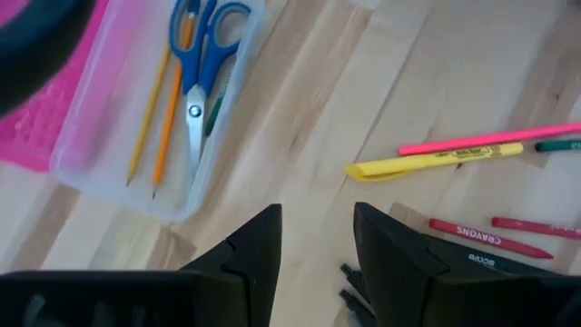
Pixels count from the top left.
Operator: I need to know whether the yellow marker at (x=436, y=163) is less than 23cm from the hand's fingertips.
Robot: yep
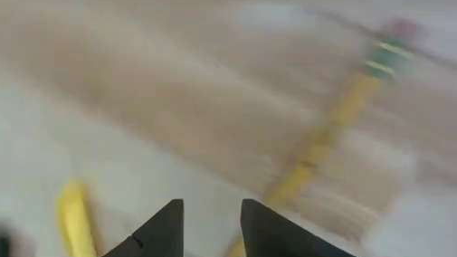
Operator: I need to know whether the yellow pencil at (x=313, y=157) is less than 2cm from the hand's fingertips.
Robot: nope
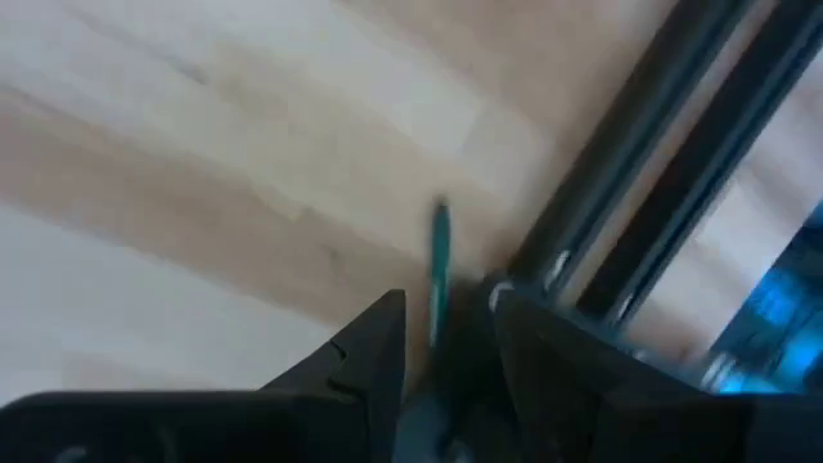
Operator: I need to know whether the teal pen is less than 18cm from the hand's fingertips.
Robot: yep
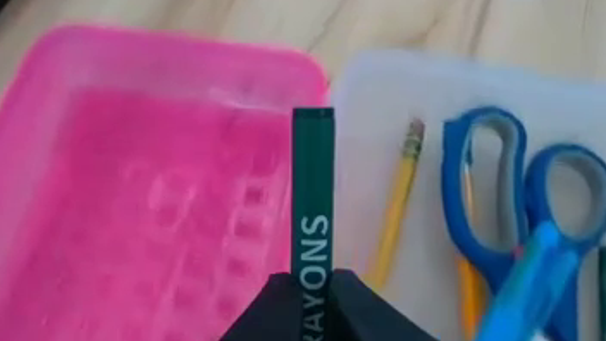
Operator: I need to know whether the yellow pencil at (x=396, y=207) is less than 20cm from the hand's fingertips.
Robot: yep
